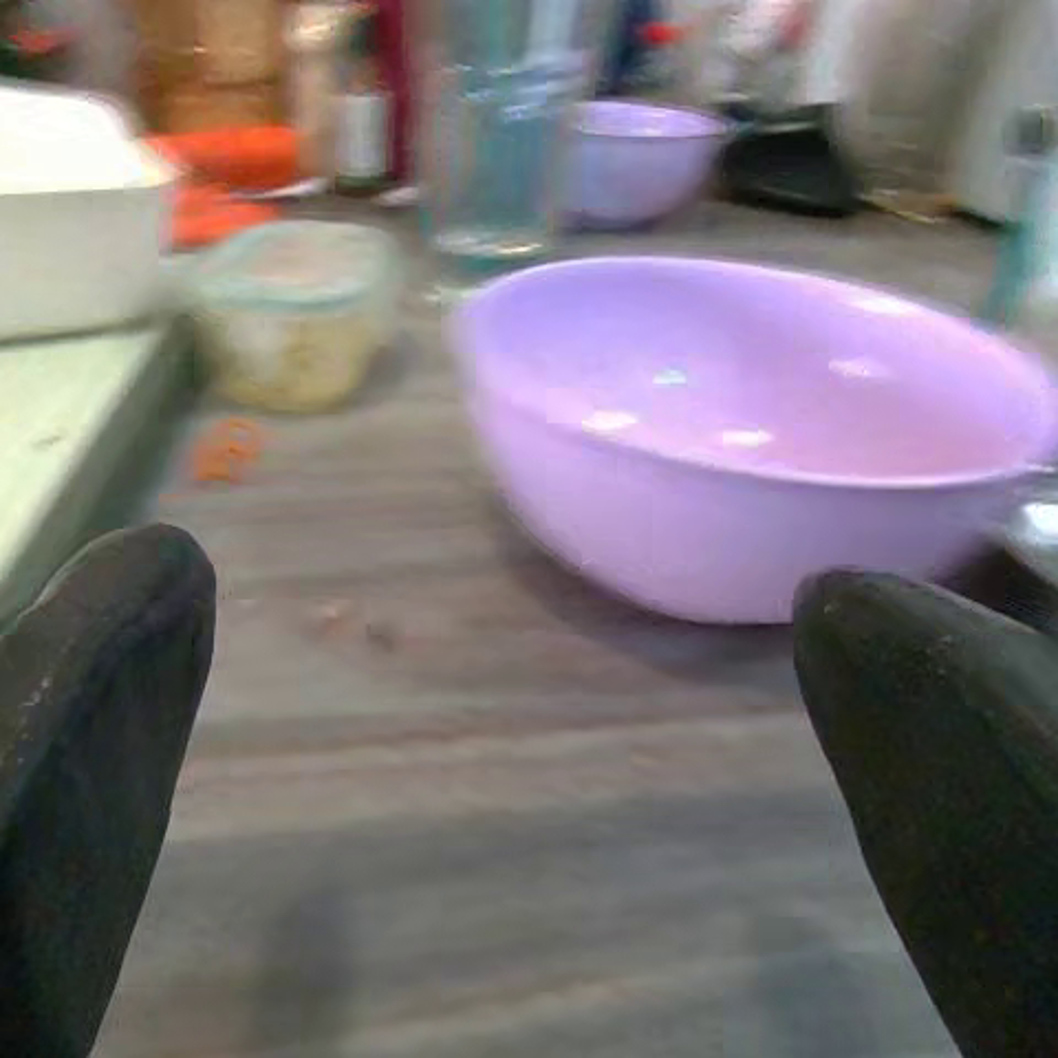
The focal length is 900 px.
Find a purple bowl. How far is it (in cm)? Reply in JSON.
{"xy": [763, 428], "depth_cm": 26.6}
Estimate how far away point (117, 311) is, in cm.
30.4
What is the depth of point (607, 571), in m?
0.200
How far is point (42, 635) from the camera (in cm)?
7.2
